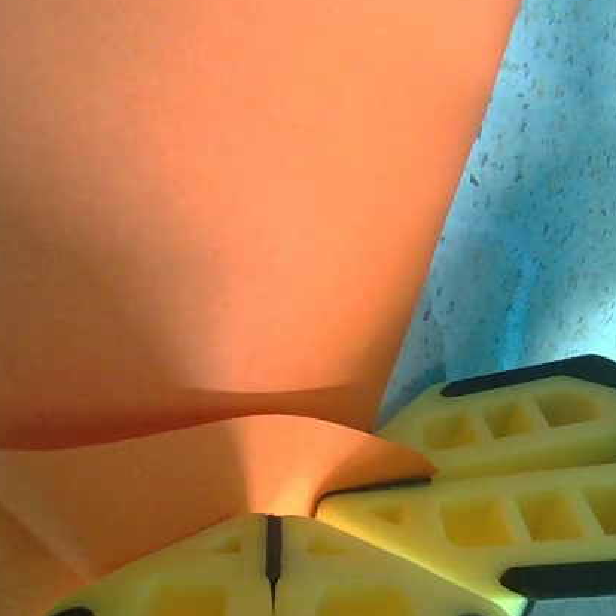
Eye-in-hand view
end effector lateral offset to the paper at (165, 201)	Left 1.5 centimetres.
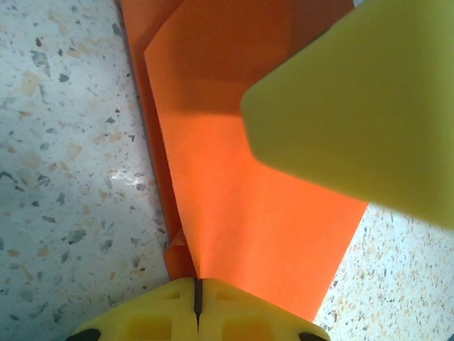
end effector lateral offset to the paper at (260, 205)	Right 2.0 centimetres.
